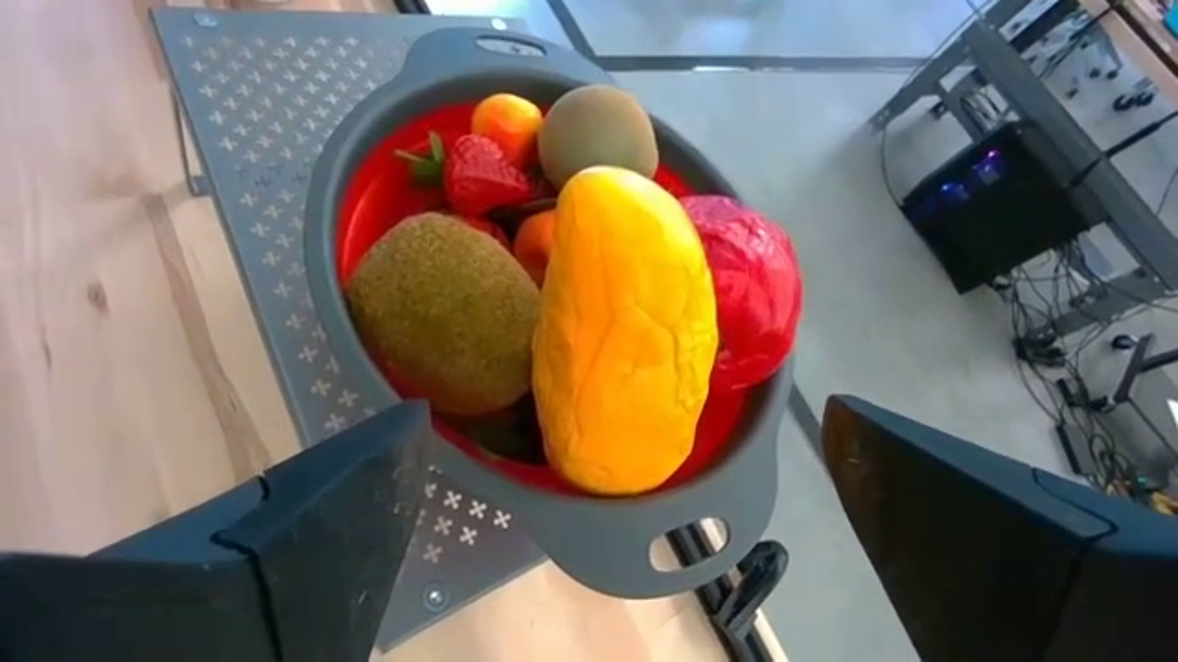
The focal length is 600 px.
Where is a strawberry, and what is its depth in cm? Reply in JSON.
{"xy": [485, 182], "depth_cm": 23.8}
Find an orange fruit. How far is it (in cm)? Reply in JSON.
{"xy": [505, 120], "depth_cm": 25.1}
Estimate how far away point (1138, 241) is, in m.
2.016
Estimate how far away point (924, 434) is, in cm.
8.6
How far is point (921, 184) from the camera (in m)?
2.305
